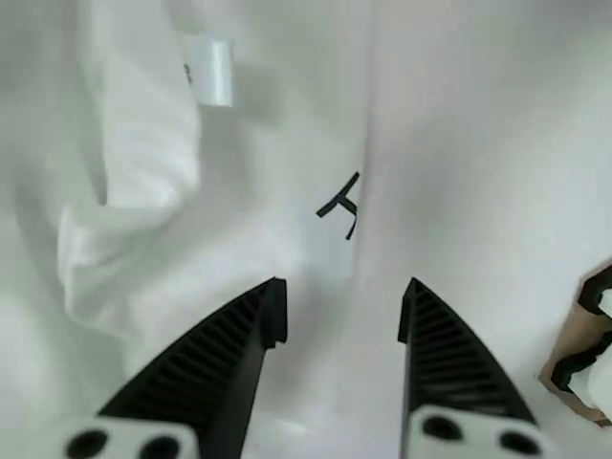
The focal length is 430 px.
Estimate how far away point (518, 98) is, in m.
0.15
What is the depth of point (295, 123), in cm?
13.7
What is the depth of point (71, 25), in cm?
11.1
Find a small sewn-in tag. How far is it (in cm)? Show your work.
Pixel: (211, 70)
Edge pixels: (186, 70), (232, 69)
Apparent span = √((232 − 186)² + (70 − 69)²) = 46 px
True span ≈ 1.3 cm
Depth = focal length × true span ÷ apparent span = 430 × 1.3 ÷ 46 = 12.2 cm
